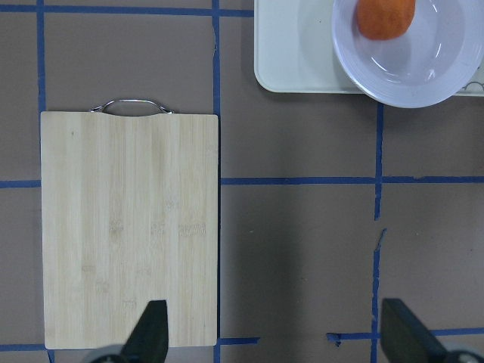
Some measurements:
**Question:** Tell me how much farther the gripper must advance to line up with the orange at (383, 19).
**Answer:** 325 mm

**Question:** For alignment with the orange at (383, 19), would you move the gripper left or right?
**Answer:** right

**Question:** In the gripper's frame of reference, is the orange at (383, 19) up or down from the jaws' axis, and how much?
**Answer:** 240 mm up

